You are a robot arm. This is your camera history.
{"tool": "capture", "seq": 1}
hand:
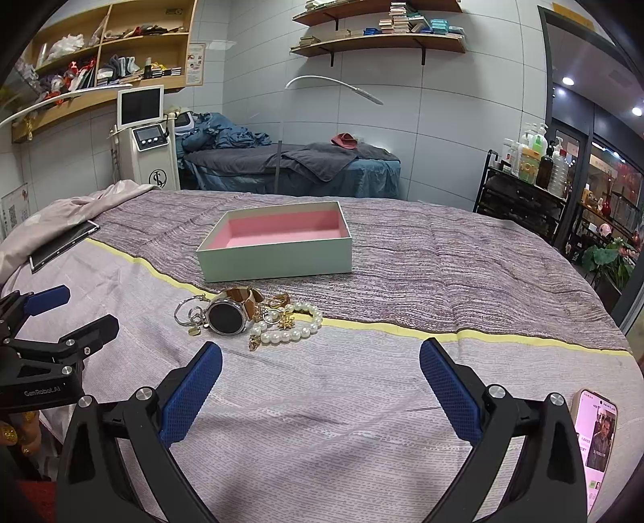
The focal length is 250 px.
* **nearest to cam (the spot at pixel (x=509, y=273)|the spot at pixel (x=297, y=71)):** the spot at pixel (x=509, y=273)
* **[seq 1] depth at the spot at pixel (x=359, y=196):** 40 inches
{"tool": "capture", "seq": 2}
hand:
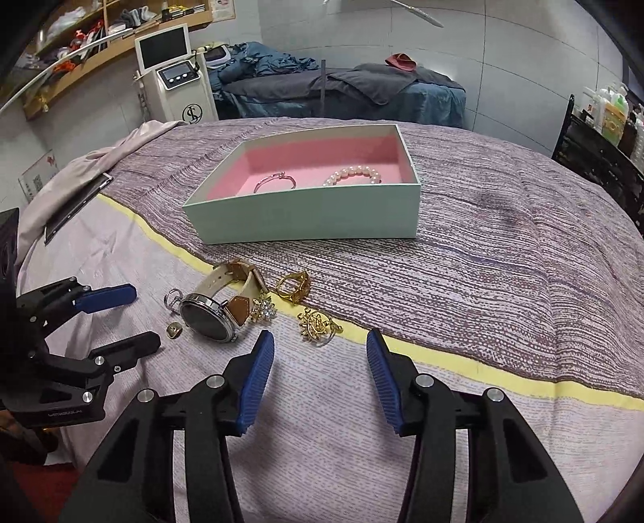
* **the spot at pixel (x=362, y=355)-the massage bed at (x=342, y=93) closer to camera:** the spot at pixel (x=362, y=355)
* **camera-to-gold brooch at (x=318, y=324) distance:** 6 inches
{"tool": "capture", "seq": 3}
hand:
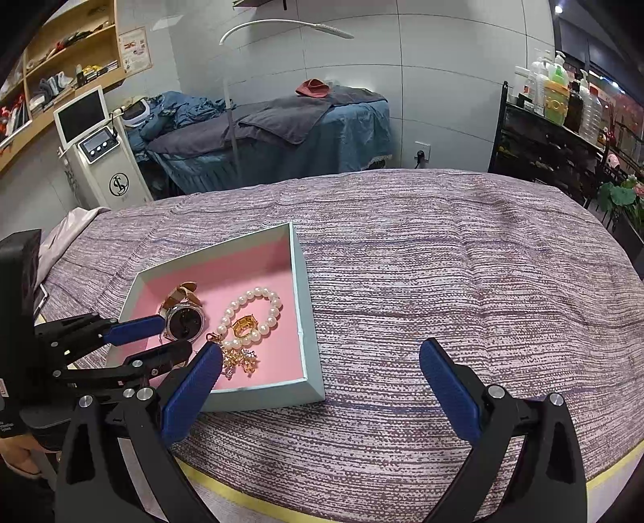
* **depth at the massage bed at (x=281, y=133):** 27 inches
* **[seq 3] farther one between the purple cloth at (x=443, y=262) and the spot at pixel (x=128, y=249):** the spot at pixel (x=128, y=249)
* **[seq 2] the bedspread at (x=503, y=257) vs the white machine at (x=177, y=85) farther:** the white machine
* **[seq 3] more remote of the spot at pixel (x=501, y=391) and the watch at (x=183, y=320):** the watch at (x=183, y=320)
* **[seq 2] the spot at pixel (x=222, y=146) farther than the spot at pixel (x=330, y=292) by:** 8 inches
